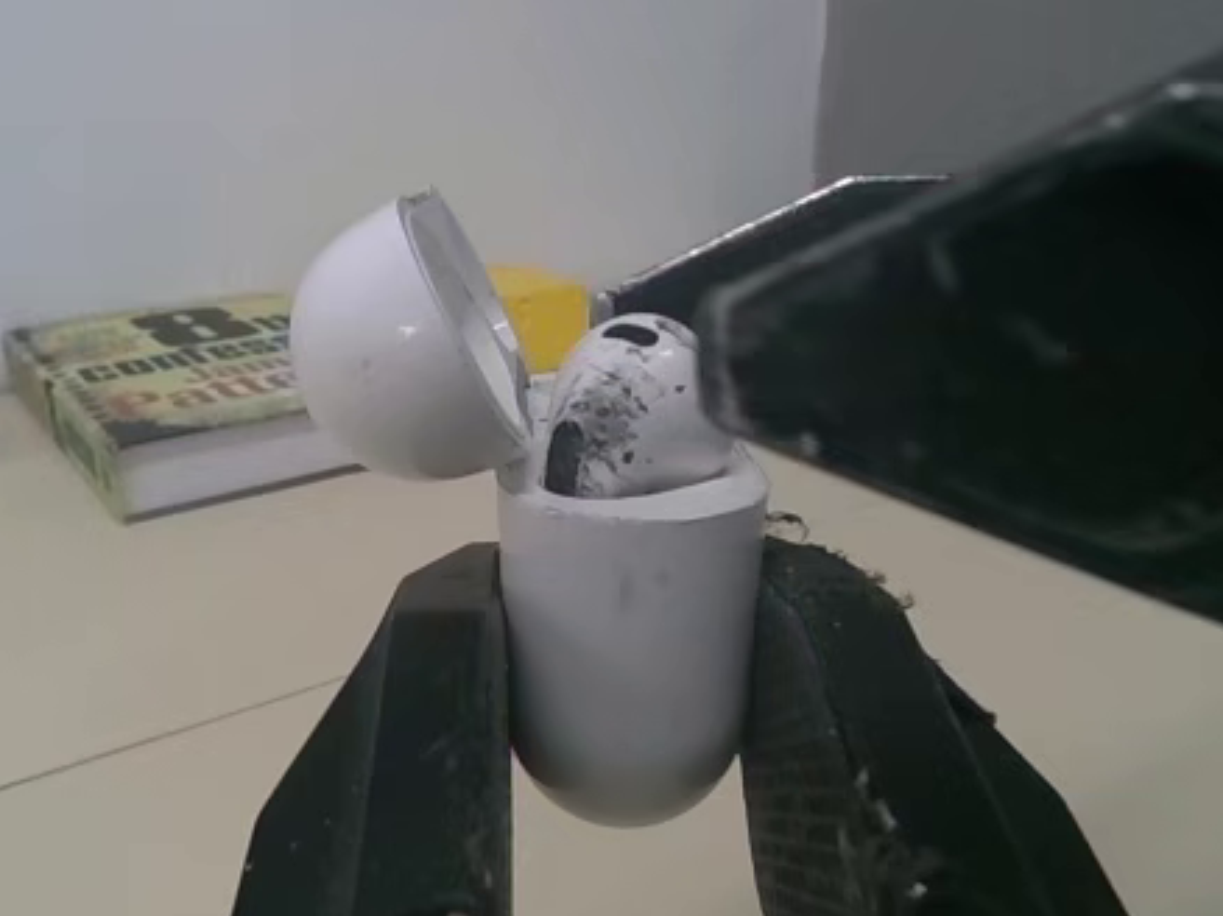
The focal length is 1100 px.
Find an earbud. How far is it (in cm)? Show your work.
Location: (632, 431)
Edges: (638, 316), (638, 495)
Size in pixels = 495 - 316 = 179 px
Real size: about 1.3 cm
Depth = focal length * real size / size in pixels = 1100 * 1.3 / 179 = 8.0 cm
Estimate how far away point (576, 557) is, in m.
0.07
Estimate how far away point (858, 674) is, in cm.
6.9
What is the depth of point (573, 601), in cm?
7.6
